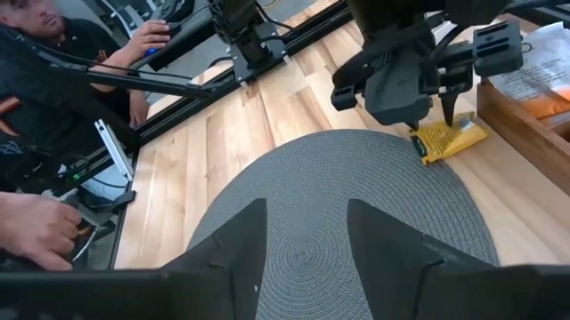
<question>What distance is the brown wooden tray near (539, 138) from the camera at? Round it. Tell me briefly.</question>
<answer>The camera is 25 cm from the brown wooden tray.</answer>
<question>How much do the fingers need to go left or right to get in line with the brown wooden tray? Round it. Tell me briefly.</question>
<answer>21 cm right, roughly.</answer>
